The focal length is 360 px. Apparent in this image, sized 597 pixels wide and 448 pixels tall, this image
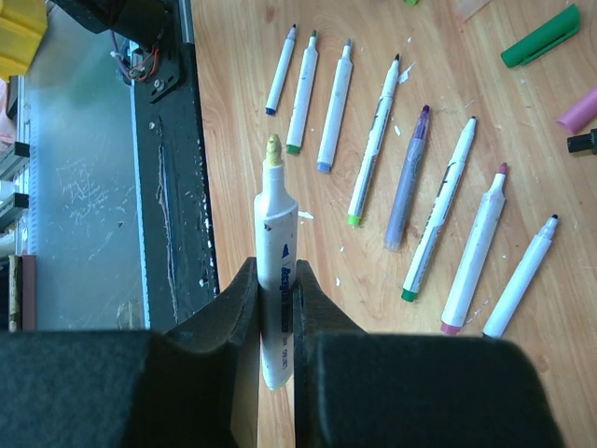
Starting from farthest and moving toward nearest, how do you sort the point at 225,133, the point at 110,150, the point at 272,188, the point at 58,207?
the point at 58,207 > the point at 110,150 > the point at 225,133 > the point at 272,188

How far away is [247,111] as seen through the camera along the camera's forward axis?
1.220ft

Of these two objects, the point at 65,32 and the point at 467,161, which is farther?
the point at 65,32

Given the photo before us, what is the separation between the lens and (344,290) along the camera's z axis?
0.287 meters

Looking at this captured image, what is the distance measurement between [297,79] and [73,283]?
47.2 cm

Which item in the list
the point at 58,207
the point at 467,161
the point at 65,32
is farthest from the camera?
the point at 65,32

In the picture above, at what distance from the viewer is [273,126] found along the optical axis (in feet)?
1.143

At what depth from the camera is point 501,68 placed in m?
0.234

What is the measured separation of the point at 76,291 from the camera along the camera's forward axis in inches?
21.70

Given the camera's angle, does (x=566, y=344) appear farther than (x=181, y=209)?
No

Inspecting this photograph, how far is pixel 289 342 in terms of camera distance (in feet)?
0.409

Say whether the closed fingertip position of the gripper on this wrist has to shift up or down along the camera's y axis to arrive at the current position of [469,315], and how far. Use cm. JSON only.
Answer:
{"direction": "down", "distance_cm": 4.0}

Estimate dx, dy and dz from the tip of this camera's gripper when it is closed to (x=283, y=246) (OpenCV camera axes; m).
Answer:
(0.003, -0.012, -0.044)

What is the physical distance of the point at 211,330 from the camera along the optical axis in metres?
0.078

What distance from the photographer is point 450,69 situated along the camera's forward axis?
0.833 ft

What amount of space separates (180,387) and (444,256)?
229 millimetres

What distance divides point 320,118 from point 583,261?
0.213 m

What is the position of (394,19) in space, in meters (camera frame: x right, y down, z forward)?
(0.077, -0.159, 0.283)

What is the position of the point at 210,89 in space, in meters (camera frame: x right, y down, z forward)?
(-0.097, -0.151, 0.411)

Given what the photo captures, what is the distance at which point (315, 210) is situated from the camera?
31.0 centimetres

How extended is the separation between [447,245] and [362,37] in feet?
0.603

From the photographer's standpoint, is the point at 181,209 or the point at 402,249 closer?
the point at 402,249

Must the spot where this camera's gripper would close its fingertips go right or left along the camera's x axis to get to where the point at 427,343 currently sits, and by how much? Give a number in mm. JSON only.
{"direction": "right", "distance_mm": 19}

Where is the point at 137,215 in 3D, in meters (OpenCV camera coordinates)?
(-0.206, -0.008, 0.470)

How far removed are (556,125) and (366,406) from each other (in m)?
0.248

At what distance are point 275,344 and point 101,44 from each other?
651mm

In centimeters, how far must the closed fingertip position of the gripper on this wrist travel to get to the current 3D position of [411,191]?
14.5
